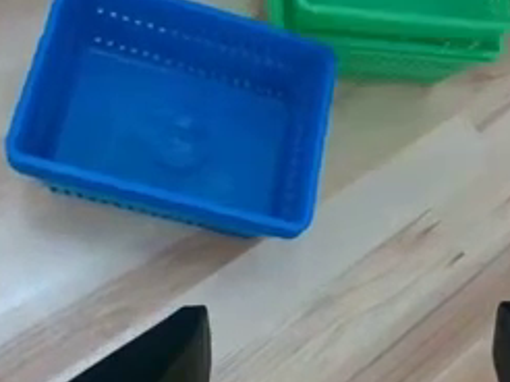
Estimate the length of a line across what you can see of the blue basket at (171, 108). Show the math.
Physical span ≈ 15.3 cm
Edges: (30, 67), (322, 153)
Span in the image = √((322 − 30)² + (153 − 67)²) = 304 px
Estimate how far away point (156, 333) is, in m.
0.094
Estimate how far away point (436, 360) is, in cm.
43.1
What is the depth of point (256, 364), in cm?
39.5
